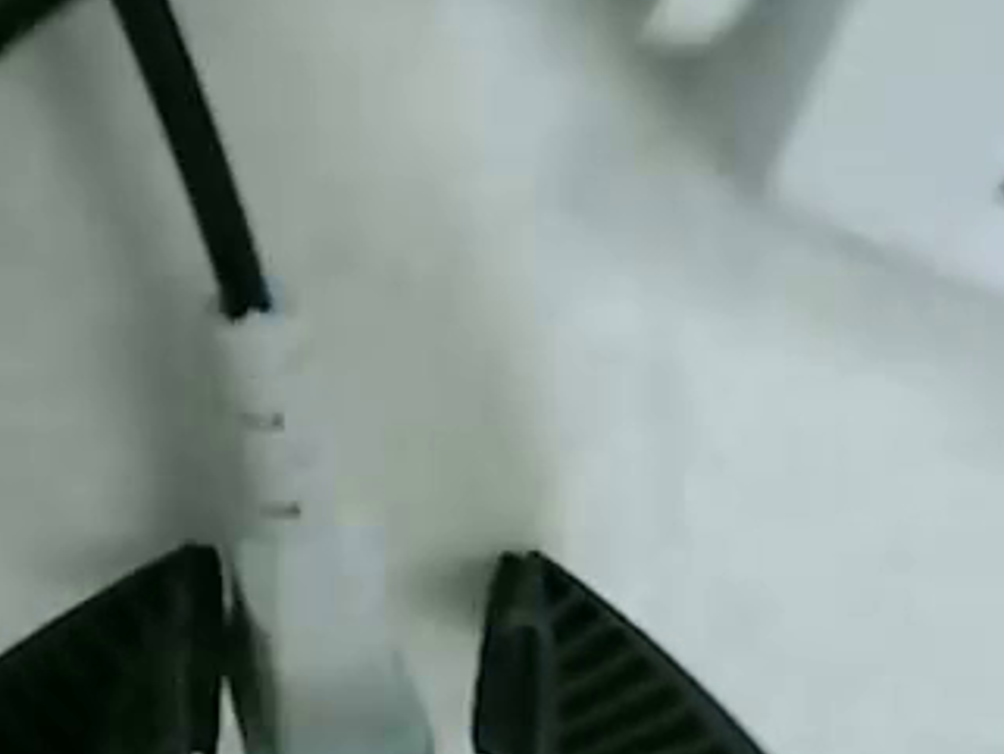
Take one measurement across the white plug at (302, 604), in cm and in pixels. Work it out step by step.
Real size ≈ 1.3 cm
Edges: (238, 619), (384, 586)
Size in pixels = √((384 − 238)² + (619 − 586)²) = 150 px
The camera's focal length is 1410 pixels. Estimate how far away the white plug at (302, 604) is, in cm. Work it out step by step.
Distance = focal length × real size / size in pixels = 1410 × 1.3 / 150 = 12.2 cm
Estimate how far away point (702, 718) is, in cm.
10.4
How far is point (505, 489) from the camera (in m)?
0.12
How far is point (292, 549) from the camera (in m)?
0.11
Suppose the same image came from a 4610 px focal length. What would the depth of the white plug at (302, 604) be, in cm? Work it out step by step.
Distance = focal length × real size / size in pixels = 4610 × 1.3 / 150 = 40.0 cm
